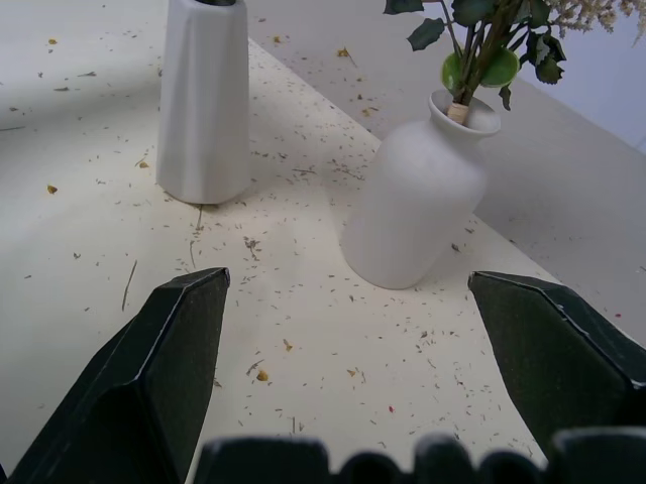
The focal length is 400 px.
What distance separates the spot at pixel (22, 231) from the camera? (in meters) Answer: 0.27 meters
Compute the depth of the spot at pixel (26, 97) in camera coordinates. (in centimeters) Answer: 35 centimeters
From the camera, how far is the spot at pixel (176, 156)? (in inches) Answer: 11 inches
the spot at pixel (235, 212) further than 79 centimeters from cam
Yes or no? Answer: no
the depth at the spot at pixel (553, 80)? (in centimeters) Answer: 23 centimeters
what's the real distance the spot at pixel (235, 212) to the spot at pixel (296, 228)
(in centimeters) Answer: 5 centimeters
